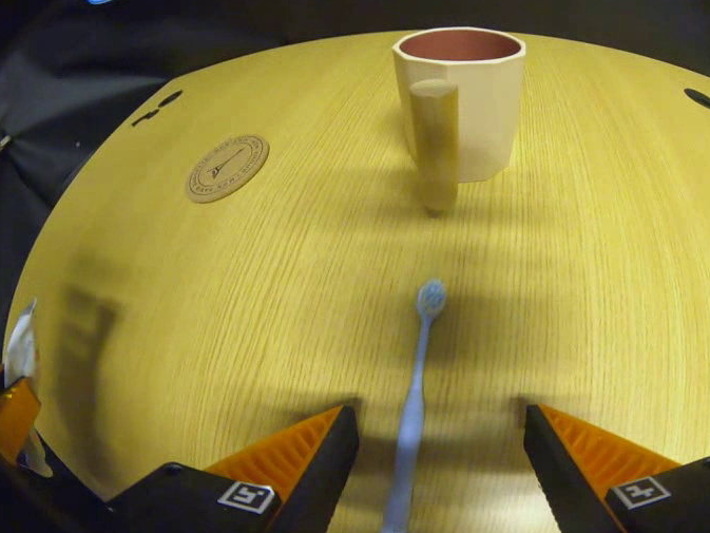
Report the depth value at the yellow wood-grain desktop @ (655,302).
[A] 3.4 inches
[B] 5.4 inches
B
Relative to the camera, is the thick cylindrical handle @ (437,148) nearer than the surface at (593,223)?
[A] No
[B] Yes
B
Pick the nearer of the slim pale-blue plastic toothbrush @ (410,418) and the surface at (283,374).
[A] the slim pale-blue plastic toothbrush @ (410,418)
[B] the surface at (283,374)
A
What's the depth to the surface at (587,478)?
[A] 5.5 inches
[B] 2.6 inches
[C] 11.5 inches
B
